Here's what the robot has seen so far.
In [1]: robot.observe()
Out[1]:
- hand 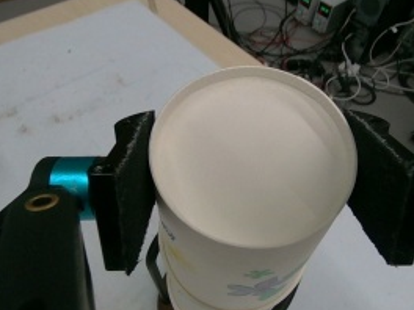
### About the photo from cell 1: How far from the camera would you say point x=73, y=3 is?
23.9 inches.

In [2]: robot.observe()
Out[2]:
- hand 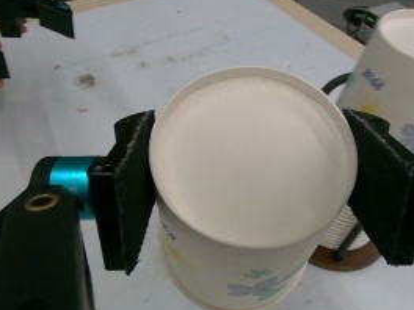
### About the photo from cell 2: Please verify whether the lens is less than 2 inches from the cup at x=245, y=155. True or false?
False.

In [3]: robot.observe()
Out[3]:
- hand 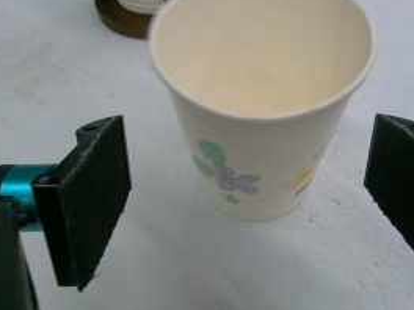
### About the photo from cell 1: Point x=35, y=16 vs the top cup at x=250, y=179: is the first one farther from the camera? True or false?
True.

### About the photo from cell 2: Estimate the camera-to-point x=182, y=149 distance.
Approximately 3.7 inches.

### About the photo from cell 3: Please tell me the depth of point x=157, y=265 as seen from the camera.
The depth is 5.7 inches.

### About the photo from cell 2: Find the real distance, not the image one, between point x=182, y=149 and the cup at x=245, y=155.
Roughly 0.7 inches in a straight line.

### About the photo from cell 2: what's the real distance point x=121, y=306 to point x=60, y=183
Close to 8.3 inches.

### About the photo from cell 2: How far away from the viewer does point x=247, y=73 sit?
About 4.0 inches from the camera.

